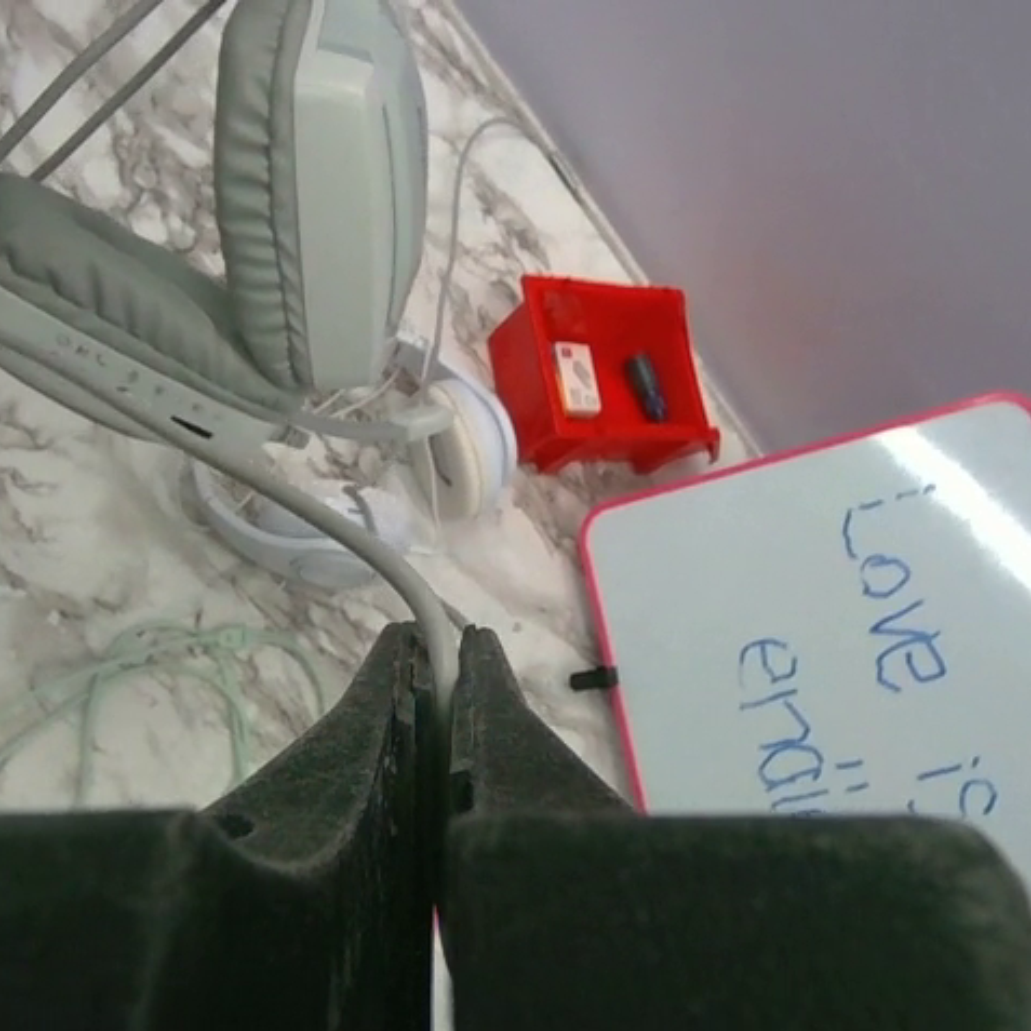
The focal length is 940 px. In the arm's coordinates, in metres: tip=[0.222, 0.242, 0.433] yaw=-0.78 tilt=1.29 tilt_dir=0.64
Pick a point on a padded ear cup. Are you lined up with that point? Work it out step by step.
Padded ear cup: at (264, 59)
Going straight down, the gripper lands at: (116, 823)
Gap right in the image ≈ -0.028 m, after correcting for the viewing angle (in raw pixels, the point is right of the landing spot)
Gap up in the image ≈ 0.171 m
Image right, in the arm's axes = (cos(yaw), sin(yaw)) = (cos(-0.78), sin(-0.78)) = (0.711, -0.703)
Image up, in the arm's axes = (-sin(yaw), cos(yaw)) = (0.703, 0.711)
Move = gap right · image right + gap up · image up = -0.028 · (0.711, -0.703) + 0.171 · (0.703, 0.711) = (0.100, 0.141) m
Target = tip + move = (0.222, 0.242) + (0.100, 0.141) = (0.322, 0.383) m
Length of the move = √(0.100² + 0.141²) = 0.173 m
Lined up (within 0.02 m)? 0.173 ≥ 0.02, so no
